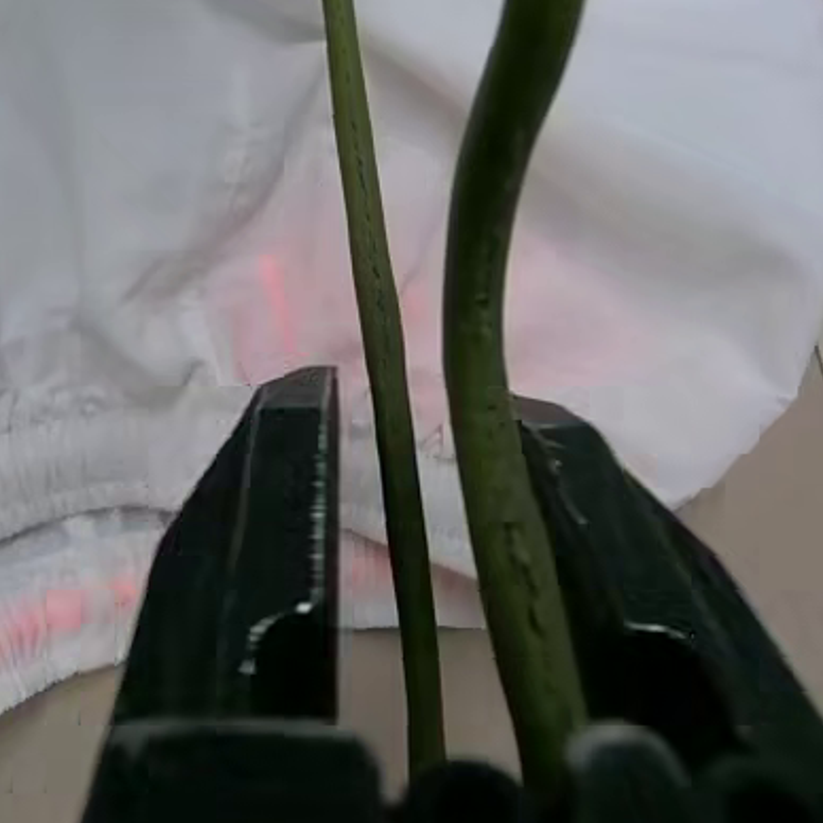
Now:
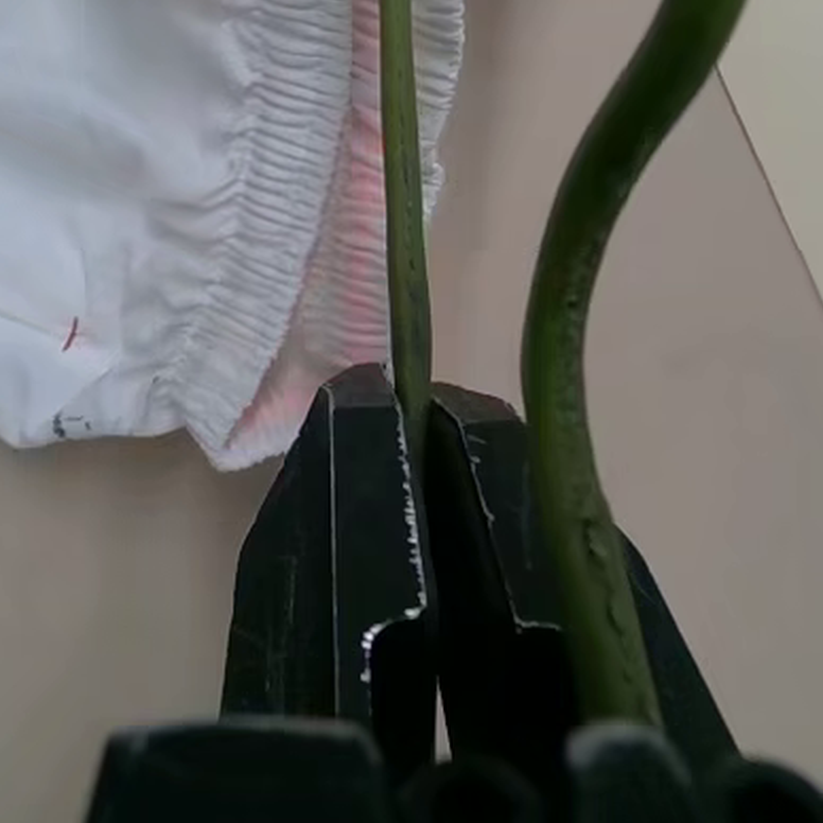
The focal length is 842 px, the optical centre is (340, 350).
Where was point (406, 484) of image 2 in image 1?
on the gripper
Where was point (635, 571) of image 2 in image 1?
on the gripper
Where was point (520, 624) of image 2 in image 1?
on the gripper
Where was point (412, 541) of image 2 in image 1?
on the gripper
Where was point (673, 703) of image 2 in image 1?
on the gripper
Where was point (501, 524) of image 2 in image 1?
on the gripper
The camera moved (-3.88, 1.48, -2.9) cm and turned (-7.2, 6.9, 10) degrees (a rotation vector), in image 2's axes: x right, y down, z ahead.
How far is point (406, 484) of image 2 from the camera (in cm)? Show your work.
Match in image 1: it moves with the camera, so can't triangulate
Depth: about 6.9 cm
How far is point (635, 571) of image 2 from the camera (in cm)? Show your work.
Match in image 1: it moves with the camera, so can't triangulate
Depth: about 6.2 cm
